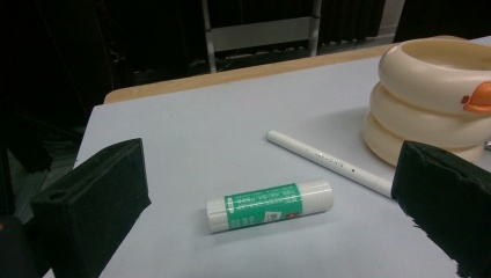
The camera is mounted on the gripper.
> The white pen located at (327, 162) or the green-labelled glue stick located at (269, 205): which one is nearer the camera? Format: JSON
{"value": "green-labelled glue stick"}
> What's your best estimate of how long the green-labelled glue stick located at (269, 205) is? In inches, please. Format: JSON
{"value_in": 3.8}
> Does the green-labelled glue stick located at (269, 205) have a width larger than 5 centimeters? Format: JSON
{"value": false}
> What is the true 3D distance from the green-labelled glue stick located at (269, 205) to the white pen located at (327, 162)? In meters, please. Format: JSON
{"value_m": 0.084}
